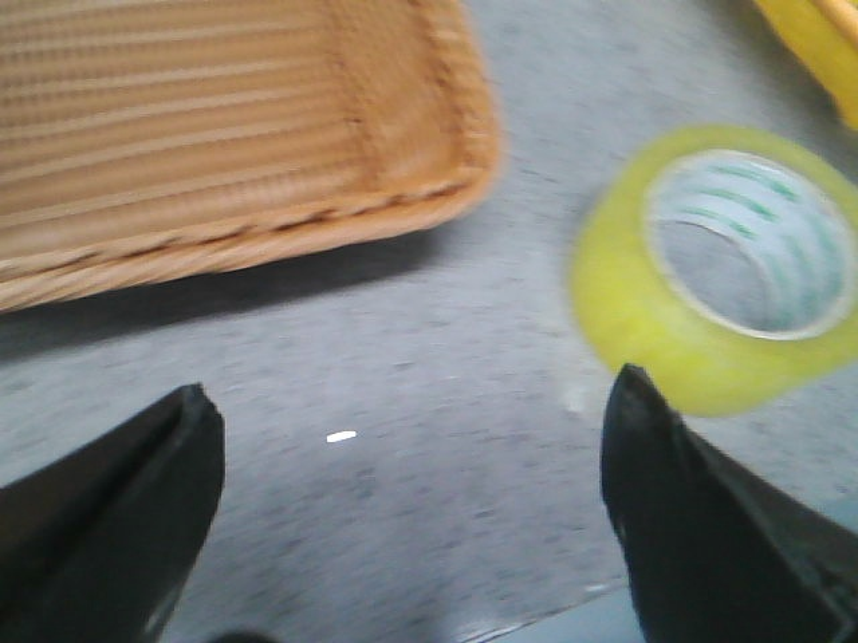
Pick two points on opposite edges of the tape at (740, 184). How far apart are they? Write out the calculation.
Real size ~ 11.6 cm
Opposite edges: (713, 126), (713, 414)
Size in pixels = 414 - 126 = 288 px
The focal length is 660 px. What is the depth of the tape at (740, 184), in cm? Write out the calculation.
Distance = focal length * real size / size in pixels = 660 * 11.6 / 288 = 26.6 cm
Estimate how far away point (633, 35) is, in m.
0.362
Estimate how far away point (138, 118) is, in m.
0.283
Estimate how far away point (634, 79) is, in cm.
34.6
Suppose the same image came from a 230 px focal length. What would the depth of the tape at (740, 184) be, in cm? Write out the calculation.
Distance = focal length * real size / size in pixels = 230 * 11.6 / 288 = 9.3 cm
